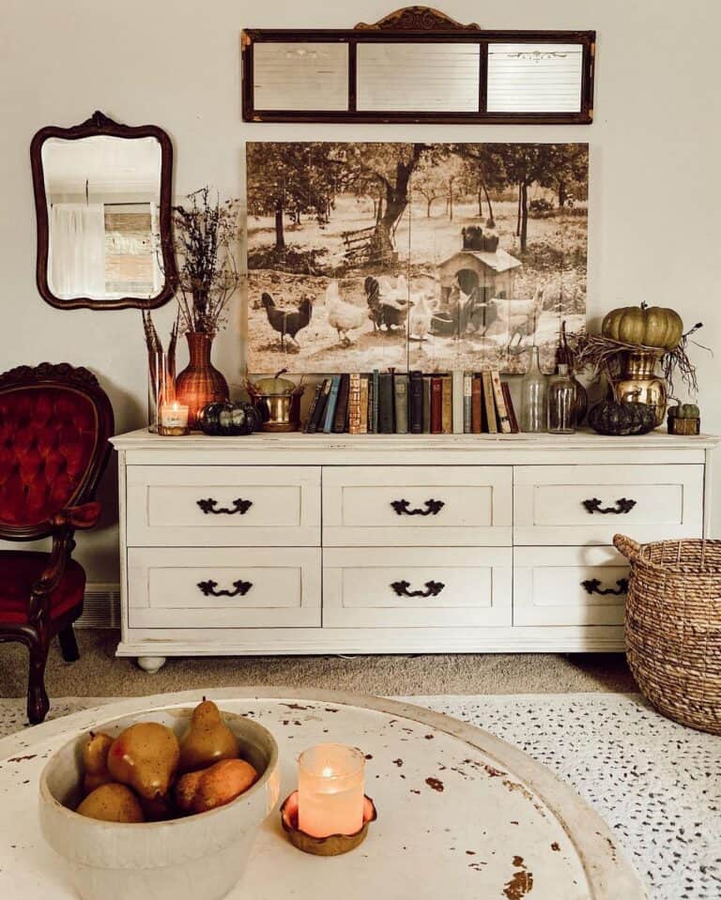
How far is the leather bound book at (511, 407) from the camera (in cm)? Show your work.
Edge pixels: (503, 381), (515, 433)
Real size ≈ 20.7 cm
Size in the image = √((515 − 503)² + (433 − 381)²) = 53 px
Focal length ≈ 790 px
Depth = focal length × real size ÷ size in the image = 790 × 20.7 ÷ 53 = 308.5 cm
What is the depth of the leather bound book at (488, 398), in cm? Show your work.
Edge pixels: (485, 370), (492, 433)
Real size ≈ 24.4 cm
Size in the image = √((492 − 485)² + (433 − 370)²) = 63 px
Depth = focal length × real size ÷ size in the image = 790 × 24.4 ÷ 63 = 306.0 cm
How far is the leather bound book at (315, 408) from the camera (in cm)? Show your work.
Edge pixels: (326, 378), (310, 433)
Real size ≈ 22.1 cm
Size in the image = √((326 − 310)² + (433 − 378)²) = 57 px
Depth = focal length × real size ÷ size in the image = 790 × 22.1 ÷ 57 = 306.3 cm
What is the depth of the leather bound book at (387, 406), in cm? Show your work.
Edge pixels: (386, 372), (386, 433)
Real size ≈ 23.1 cm
Size in the image = 433 − 372 = 61 px
Depth = focal length × real size ÷ size in the image = 790 × 23.1 ÷ 61 = 299.2 cm
